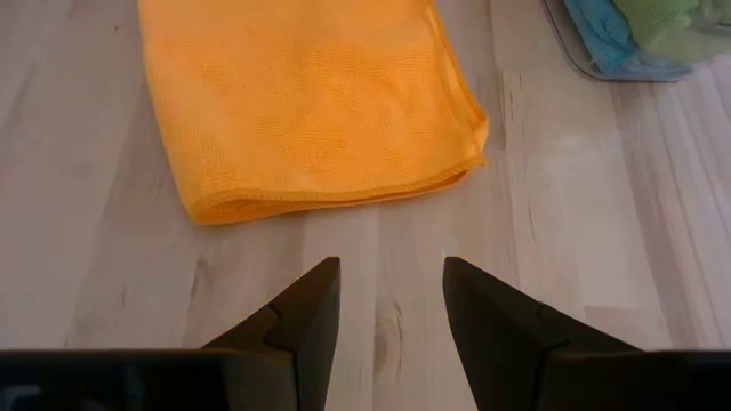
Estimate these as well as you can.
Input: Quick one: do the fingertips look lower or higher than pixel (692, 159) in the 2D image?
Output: lower
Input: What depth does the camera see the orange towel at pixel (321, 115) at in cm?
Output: 22.2
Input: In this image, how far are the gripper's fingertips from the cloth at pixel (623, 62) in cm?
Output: 30.6
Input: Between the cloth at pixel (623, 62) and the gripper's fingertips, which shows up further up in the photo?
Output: the cloth at pixel (623, 62)
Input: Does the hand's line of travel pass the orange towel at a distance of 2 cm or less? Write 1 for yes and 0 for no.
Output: 0
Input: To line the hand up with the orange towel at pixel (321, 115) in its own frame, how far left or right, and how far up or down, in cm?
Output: left: 3.5 / up: 2.9
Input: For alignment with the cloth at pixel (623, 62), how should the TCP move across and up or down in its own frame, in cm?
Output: right: 19.9 / up: 6.2
